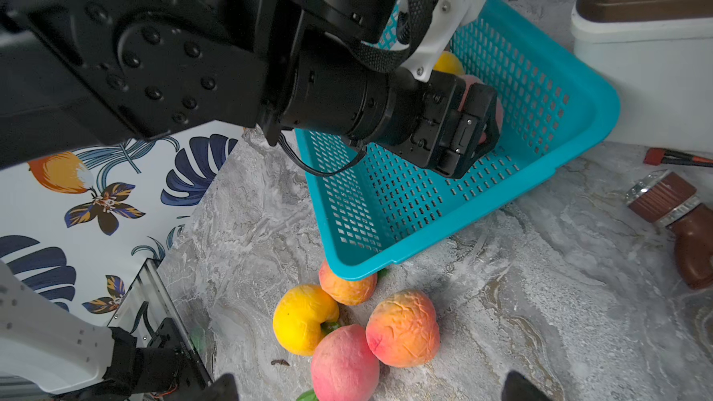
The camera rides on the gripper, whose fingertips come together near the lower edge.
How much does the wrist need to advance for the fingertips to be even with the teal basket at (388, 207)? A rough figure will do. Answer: 29 centimeters
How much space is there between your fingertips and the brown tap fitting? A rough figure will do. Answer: 28 centimeters
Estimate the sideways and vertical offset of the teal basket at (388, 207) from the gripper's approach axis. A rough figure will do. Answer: 2 centimeters to the right, 5 centimeters down
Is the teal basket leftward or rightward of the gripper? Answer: right
